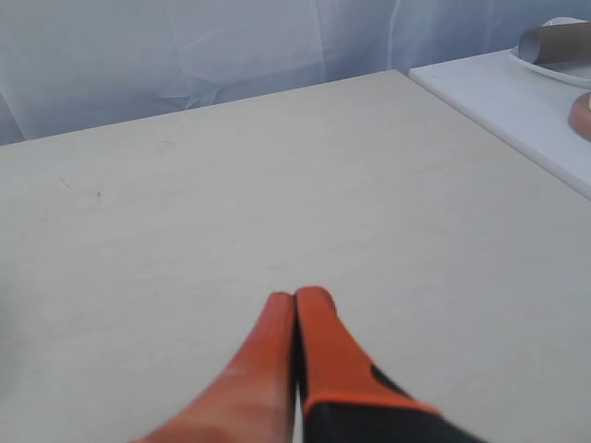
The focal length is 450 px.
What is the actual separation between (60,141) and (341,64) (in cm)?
41.5

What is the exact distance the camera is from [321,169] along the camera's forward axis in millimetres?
485

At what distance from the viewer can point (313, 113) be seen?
59.9 cm

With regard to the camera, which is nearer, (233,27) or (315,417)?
(315,417)

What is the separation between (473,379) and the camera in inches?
11.00

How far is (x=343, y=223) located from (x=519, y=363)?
176 mm

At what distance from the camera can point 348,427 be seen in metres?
0.06

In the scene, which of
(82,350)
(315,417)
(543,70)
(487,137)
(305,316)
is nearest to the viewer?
(315,417)

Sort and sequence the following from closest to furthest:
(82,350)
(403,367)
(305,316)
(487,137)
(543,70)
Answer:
(305,316)
(403,367)
(82,350)
(487,137)
(543,70)

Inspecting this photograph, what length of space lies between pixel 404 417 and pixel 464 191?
39.8 cm

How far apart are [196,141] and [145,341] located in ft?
0.97

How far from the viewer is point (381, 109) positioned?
1.940 feet

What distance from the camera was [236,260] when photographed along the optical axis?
15.08 inches

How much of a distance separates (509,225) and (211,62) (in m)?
0.47

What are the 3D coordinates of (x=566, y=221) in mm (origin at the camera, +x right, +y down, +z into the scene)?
(229, 16, 387)

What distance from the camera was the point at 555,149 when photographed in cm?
47.0

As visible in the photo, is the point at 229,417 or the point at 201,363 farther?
the point at 201,363

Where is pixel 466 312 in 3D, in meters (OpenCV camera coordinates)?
(0.120, 0.077, 0.320)

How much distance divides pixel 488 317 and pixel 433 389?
7.1cm

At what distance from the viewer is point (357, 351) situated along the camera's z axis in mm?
85

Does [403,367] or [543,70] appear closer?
[403,367]

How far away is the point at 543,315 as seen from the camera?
313 mm

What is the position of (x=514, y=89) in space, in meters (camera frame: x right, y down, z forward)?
(0.284, -0.144, 0.590)
